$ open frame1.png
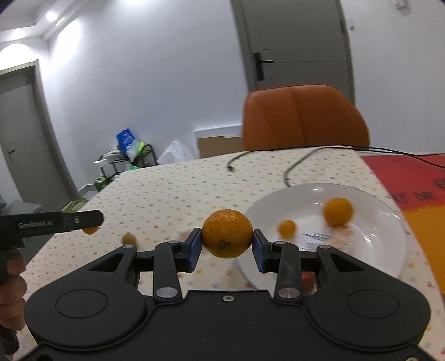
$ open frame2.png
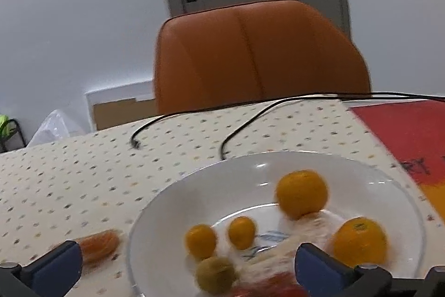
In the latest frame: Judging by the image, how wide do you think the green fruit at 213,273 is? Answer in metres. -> About 0.027 meters across.
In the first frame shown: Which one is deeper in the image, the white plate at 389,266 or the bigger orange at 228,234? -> The white plate, I'd say.
